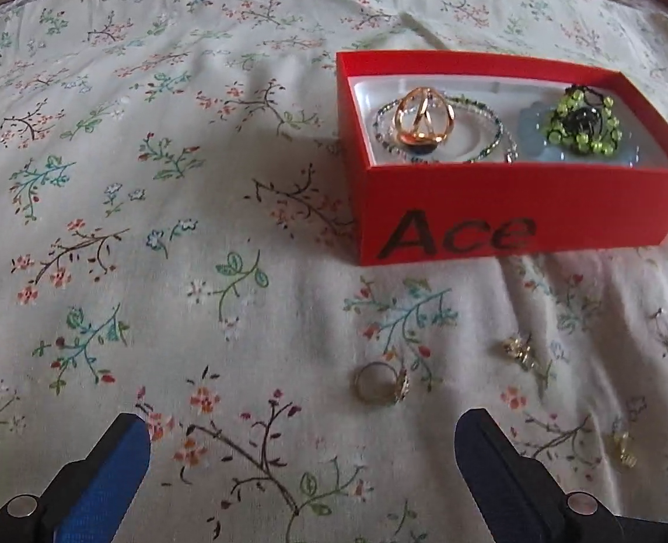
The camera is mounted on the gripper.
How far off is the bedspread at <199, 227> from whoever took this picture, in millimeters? Approx. 189 mm
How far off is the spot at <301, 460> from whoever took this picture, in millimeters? Approx. 135 mm
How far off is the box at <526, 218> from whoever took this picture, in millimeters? Approx. 173 mm
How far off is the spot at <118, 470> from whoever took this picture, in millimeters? Approx. 84 mm
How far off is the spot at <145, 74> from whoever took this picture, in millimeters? Approx. 278 mm
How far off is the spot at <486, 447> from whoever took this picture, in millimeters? Approx. 88 mm
